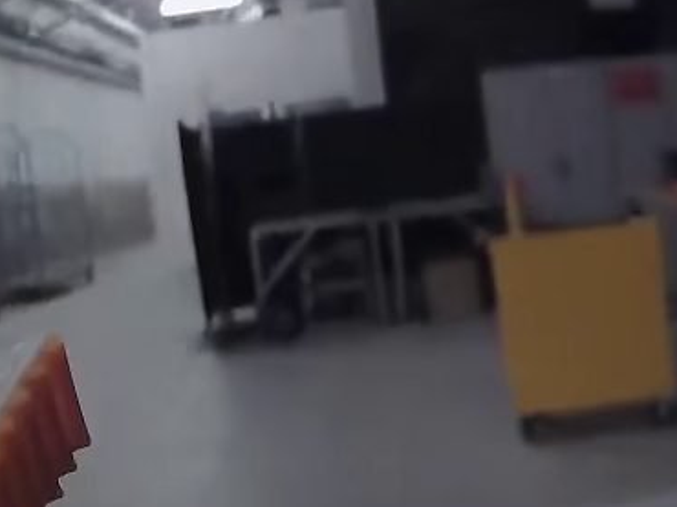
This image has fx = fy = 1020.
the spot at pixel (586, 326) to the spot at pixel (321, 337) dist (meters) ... 3.79
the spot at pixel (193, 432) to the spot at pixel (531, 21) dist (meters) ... 4.38
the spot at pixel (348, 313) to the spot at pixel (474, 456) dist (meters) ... 3.95
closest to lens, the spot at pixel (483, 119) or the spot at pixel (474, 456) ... spot at pixel (474, 456)
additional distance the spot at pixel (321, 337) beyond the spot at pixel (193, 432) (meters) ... 2.40
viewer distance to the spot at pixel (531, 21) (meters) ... 7.69
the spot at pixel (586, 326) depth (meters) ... 3.98
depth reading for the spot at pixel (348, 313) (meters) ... 8.09
